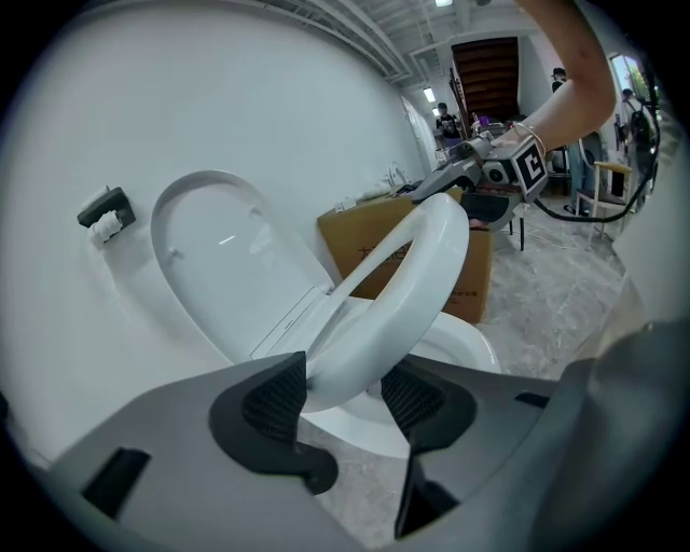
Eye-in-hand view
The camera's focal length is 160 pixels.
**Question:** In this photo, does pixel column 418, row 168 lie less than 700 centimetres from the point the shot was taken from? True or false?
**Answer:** true

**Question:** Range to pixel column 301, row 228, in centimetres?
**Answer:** 82.2 centimetres

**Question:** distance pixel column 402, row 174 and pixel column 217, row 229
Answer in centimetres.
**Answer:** 151.8 centimetres

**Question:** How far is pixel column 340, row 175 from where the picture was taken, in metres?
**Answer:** 1.029 metres

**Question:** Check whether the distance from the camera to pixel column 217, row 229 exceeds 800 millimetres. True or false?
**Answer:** false

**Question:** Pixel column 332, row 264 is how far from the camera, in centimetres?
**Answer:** 101.2 centimetres

